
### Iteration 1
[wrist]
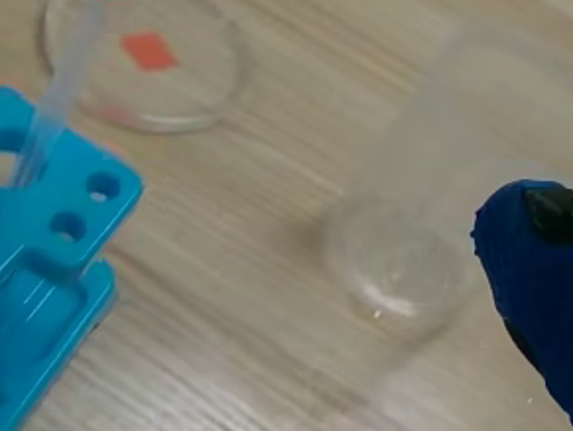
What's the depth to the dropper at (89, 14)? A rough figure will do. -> 156 mm from the camera.
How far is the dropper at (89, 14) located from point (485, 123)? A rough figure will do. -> About 210 mm apart.
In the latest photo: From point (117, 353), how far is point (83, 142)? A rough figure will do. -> That's roughly 81 mm.
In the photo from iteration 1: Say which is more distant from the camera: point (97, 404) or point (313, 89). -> Probably point (313, 89).

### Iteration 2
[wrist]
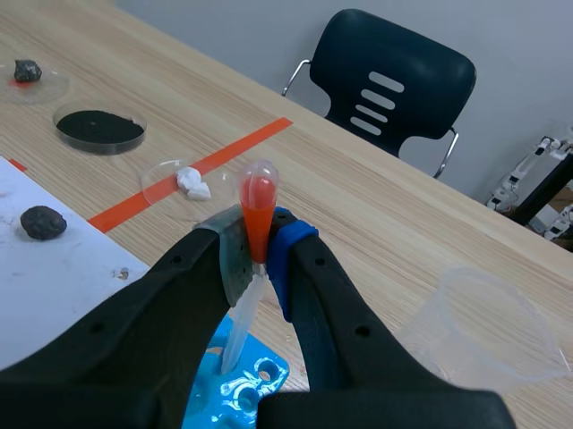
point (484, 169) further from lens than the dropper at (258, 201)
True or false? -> True.
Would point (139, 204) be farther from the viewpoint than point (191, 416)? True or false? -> True.
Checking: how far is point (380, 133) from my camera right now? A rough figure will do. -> Close to 1122 mm.
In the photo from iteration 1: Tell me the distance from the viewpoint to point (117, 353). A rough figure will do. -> 251 mm.
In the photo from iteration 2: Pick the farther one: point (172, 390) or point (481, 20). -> Point (481, 20) is further.
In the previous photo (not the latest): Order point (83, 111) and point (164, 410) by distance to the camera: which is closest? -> Point (164, 410) is in front.
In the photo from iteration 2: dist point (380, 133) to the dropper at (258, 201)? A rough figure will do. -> Roughly 1096 mm in a straight line.
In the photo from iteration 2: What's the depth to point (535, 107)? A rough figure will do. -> Somewhere near 1421 mm.
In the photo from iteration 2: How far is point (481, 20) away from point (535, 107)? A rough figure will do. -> Close to 452 mm.
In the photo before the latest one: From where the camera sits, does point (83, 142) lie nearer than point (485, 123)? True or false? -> True.
